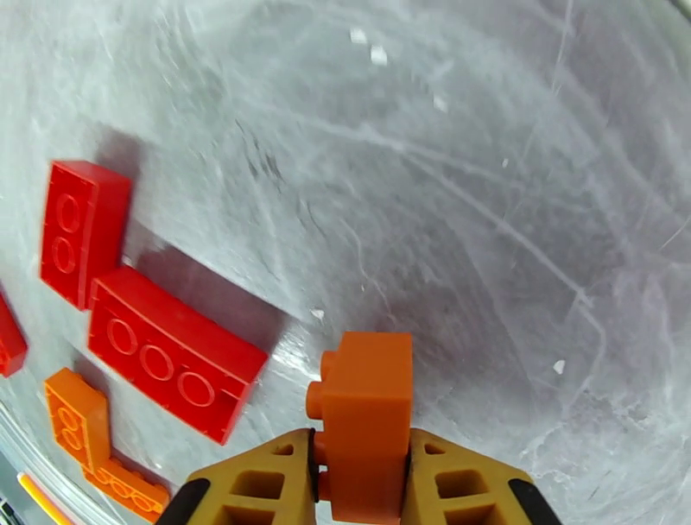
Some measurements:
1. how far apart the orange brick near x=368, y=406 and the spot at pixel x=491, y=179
7.3cm or so.
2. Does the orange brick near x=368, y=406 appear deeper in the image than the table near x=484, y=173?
no
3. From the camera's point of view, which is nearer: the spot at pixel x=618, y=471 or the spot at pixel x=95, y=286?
The spot at pixel x=95, y=286, I think.
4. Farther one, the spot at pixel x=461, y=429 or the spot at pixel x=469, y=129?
The spot at pixel x=461, y=429, it's more distant.
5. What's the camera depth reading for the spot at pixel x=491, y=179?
Somewhere near 10.1cm.
